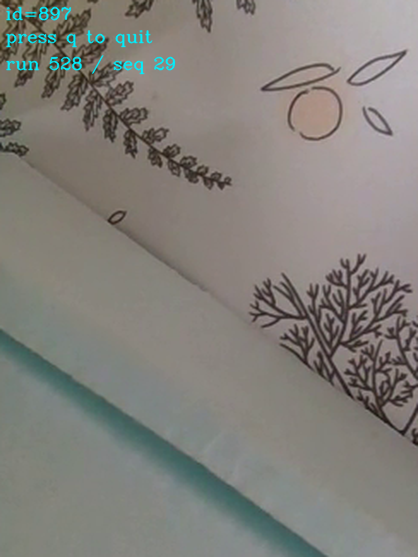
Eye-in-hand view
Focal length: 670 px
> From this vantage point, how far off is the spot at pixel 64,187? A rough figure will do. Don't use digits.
four inches
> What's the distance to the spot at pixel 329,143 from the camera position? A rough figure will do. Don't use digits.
four inches
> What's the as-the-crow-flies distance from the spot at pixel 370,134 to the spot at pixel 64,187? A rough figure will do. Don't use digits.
two inches
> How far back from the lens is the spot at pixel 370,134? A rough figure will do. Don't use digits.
four inches
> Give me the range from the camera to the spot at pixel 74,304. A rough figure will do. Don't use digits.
three inches
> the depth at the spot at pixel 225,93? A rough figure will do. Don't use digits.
four inches
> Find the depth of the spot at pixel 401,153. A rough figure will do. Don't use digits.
four inches
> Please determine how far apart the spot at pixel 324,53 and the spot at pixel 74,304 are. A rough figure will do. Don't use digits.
two inches
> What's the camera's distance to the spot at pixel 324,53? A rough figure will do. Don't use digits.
four inches
